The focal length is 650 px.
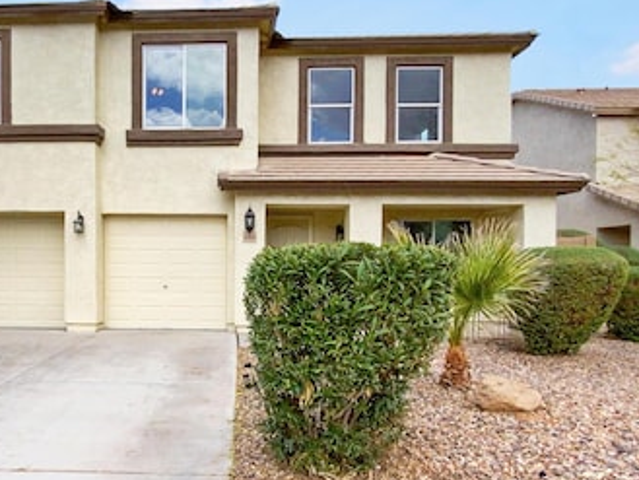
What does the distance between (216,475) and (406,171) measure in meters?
8.63

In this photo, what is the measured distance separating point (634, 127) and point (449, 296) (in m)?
19.1

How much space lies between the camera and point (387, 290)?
12.6ft

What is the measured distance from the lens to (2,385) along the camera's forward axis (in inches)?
257

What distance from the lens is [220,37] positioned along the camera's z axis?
12008mm

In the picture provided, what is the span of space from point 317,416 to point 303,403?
16cm

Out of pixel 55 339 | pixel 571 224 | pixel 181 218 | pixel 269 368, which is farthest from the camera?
pixel 571 224

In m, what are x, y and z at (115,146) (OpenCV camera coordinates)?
(-3.76, -1.72, 11.69)

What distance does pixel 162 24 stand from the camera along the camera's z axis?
11.9 m

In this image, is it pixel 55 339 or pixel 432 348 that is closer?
pixel 432 348

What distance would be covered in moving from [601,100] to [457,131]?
418 inches

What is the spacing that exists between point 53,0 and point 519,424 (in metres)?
10.2

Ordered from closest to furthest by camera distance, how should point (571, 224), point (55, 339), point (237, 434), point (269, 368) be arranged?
point (269, 368) → point (237, 434) → point (55, 339) → point (571, 224)

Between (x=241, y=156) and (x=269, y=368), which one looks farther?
(x=241, y=156)

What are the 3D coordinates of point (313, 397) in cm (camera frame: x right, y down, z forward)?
(-4, 94, 383)

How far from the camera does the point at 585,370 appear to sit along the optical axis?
7.82 metres

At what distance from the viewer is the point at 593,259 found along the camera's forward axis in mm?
8404

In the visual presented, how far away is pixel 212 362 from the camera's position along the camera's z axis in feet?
27.7

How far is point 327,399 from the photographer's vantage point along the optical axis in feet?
12.6

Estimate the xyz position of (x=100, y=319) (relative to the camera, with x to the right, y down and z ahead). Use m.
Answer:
(-4.04, 1.45, 11.38)

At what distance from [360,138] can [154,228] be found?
462 centimetres

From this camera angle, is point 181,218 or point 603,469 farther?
point 181,218

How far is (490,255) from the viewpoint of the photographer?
254 inches
